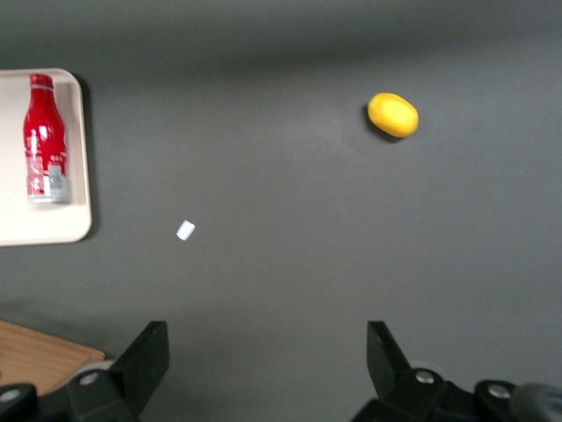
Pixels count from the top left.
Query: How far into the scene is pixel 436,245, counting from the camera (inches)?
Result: 21.7 inches or so.
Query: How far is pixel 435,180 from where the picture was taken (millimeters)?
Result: Its depth is about 546 millimeters.
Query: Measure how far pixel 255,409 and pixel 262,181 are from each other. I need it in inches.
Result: Straight line: 14.6 inches.
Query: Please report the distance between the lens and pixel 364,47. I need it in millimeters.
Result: Roughly 535 millimeters.
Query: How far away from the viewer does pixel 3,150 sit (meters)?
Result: Around 0.521 meters.
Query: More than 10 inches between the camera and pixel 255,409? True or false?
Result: true
